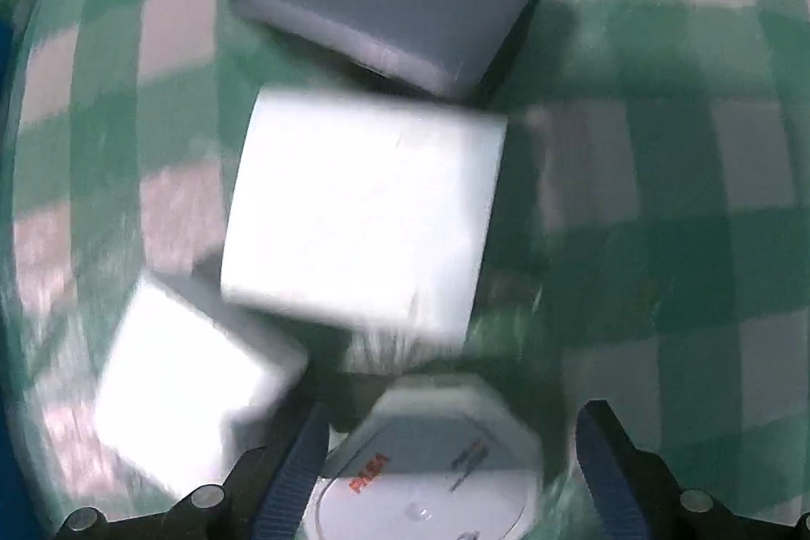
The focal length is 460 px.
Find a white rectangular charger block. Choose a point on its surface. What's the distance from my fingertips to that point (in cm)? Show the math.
Where the fingertips would meet: pixel (457, 419), depth ≈ 12.9 cm
White rectangular charger block: pixel (359, 214), depth ≈ 9.0 cm
Forward = object depth − fingertip depth = 9.0 − 12.9 = -3.9 cm
Right of the fingertips ≈ -2.0 cm
Down from the fingertips ≈ -5.2 cm
Straight-line distance = √(forward² + right² + down²) = √((-3.9)² + (-2.0)² + (-5.2)²) = 6.8 cm
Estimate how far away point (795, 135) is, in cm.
11.0
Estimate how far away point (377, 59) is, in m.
0.08
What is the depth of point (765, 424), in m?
0.12
